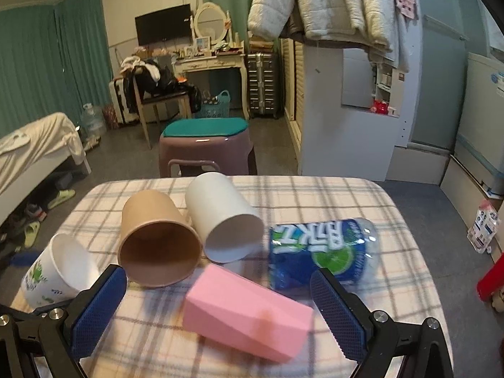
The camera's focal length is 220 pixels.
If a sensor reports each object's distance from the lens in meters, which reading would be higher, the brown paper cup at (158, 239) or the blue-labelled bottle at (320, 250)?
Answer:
The brown paper cup.
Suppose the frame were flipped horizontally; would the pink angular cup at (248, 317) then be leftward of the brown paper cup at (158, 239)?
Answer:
Yes.
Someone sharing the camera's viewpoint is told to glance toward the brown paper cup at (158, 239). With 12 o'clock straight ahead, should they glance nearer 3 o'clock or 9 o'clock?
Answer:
9 o'clock.
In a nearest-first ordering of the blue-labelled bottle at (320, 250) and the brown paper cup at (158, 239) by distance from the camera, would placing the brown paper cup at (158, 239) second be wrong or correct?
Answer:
Correct.
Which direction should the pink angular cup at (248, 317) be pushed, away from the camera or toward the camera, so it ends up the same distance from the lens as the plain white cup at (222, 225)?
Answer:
Away from the camera.
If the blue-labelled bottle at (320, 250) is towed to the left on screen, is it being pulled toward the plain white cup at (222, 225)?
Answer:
Yes.
